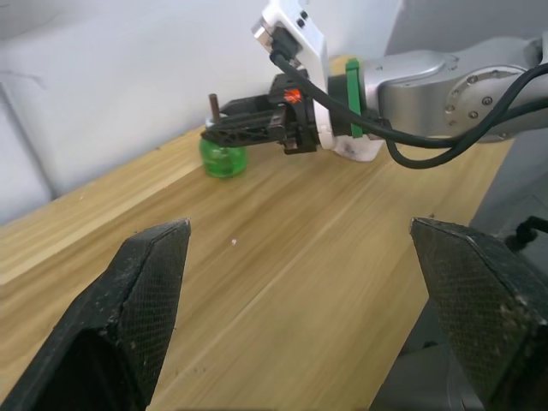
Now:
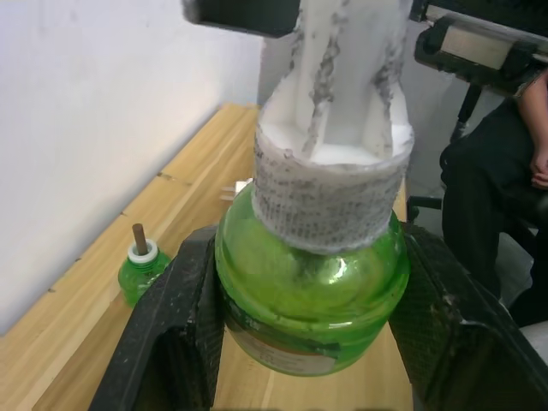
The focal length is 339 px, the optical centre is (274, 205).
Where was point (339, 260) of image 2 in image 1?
out of view
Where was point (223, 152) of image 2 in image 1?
hidden
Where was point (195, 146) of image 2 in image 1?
hidden
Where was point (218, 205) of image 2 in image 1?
hidden
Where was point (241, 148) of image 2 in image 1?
hidden
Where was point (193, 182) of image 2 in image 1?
hidden
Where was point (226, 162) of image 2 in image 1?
hidden
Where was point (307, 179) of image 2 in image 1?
out of view
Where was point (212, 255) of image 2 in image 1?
on the gripper
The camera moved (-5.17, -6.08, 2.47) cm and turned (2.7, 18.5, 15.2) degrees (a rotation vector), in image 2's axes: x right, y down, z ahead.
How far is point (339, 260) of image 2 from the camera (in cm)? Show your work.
In image 1: out of view, so can't triangulate
Depth: about 6.0 cm
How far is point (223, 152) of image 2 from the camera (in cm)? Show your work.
In image 1: hidden, so can't triangulate
Depth: about 42.5 cm
